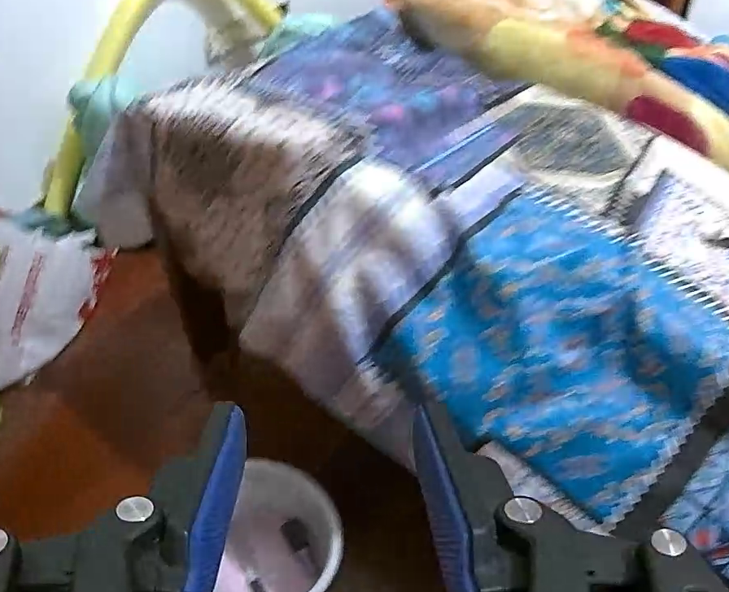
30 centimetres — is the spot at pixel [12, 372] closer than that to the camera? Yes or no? no
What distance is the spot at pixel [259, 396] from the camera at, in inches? 31.4 inches
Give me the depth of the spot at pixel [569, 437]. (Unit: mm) 356 millimetres
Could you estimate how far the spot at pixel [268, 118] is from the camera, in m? 0.425 metres
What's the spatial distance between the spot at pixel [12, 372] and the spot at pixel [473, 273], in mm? 803 millimetres
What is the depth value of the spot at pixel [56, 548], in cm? 6.5 centimetres
